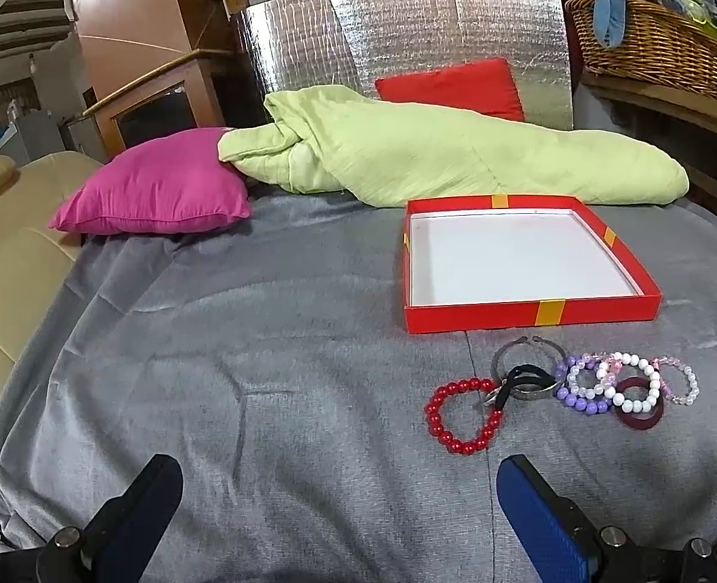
What's the distance between the surface at (30,269) and the grey cloth-covered counter at (276,420) in centimetres? Number only.
=> 61.5
I want to know how far the grey cloth-covered counter at (276,420) is from the camera. Answer in centimetres. Number only.
=> 28.4
How far off is the surface at (30,269) from whoever took this picture in centimetres? Number only.
=> 49.9
